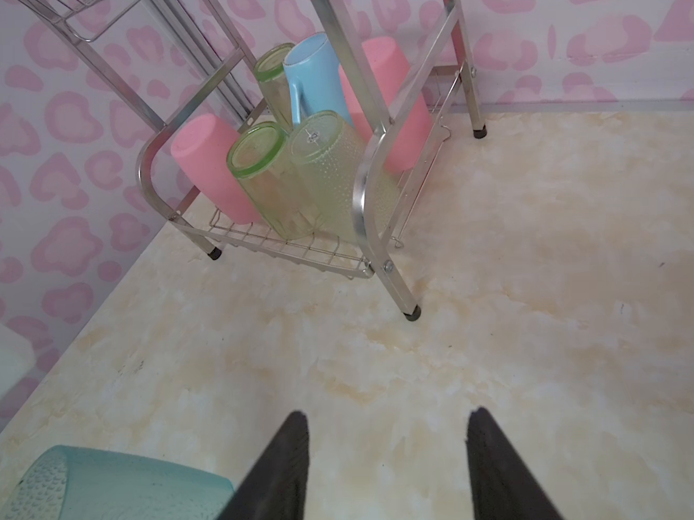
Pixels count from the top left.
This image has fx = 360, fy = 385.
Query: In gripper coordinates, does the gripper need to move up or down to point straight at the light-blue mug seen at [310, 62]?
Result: Up.
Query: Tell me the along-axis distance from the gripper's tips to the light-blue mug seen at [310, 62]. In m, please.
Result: Around 0.331 meters.
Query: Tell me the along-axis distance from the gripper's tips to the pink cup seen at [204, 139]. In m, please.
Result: Around 0.294 meters.
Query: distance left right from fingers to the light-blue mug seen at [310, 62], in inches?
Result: Left 2.7 inches.
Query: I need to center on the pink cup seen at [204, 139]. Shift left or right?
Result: Left.
